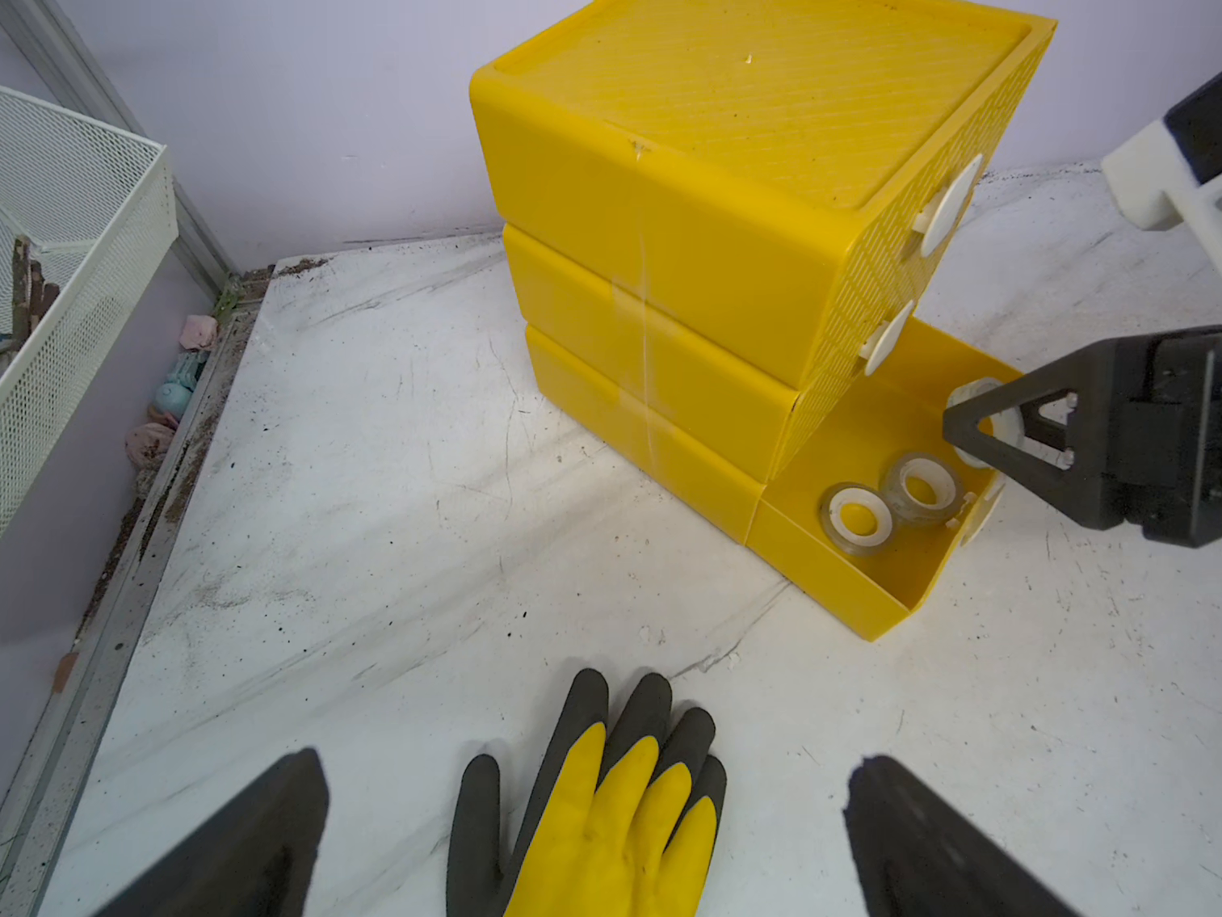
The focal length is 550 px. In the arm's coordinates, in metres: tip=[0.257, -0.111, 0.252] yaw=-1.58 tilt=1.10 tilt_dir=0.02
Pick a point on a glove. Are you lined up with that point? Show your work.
Glove: at (610, 856)
Where the gripper would land if lowered vertically: (623, 861)
Offset right in the image ≈ -0.006 m
Offset up in the image ≈ 0.002 m
Image right, in the arm's axes = (cos(yaw), sin(yaw)) = (cos(-1.58), sin(-1.58)) = (-0.009, -1.000)
Image up, in the arm's axes = (-sin(yaw), cos(yaw)) = (1.000, -0.009)
Move = offset right * image right + offset up * image up = -0.006 * (-0.009, -1.000) + 0.002 * (1.000, -0.009) = (0.002, 0.006) m
Goal = tip + move = (0.257, -0.111) + (0.002, 0.006) = (0.259, -0.105) m
Distance to move = sqrt(0.002^2 + 0.006^2) = 0.006 m
Lined up (within 0.02 m)? 0.006 < 0.02, so yes
